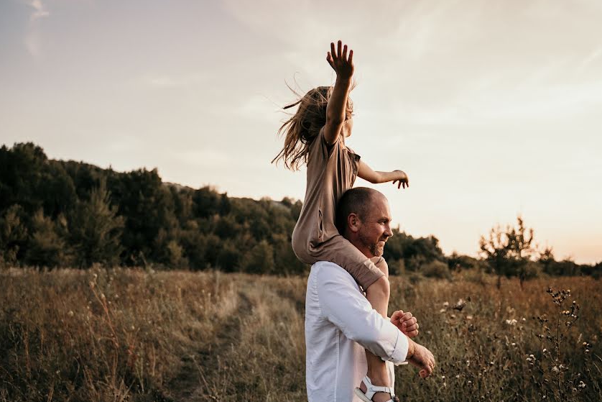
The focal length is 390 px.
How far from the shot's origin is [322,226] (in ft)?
6.13

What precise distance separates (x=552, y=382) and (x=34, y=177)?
36.8m

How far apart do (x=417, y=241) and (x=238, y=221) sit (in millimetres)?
21190

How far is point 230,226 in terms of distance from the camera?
43.3 metres

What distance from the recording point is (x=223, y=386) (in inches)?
188

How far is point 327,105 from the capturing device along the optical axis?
6.48 feet

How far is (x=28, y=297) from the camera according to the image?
22.0 ft

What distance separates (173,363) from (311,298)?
4.36m

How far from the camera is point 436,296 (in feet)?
26.6

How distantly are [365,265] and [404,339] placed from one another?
0.38 meters

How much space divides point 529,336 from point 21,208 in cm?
3113

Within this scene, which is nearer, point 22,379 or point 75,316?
point 22,379

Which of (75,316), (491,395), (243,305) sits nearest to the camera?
(491,395)

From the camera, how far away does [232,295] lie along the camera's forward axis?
11903 mm

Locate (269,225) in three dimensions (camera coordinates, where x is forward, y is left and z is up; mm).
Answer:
(47022, 3737, -2915)

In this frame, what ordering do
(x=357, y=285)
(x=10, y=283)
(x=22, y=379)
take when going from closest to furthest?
(x=357, y=285) < (x=22, y=379) < (x=10, y=283)

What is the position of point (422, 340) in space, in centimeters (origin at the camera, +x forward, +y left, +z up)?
(544, -167, -192)

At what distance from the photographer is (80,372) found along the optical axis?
14.4 ft

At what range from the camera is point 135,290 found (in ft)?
28.7

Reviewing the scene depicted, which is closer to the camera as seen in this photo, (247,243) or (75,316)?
(75,316)

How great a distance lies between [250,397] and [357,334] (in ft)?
11.1

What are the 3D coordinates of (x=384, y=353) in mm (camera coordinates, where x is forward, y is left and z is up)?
(1478, -313, -570)

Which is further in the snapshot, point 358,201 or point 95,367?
point 95,367
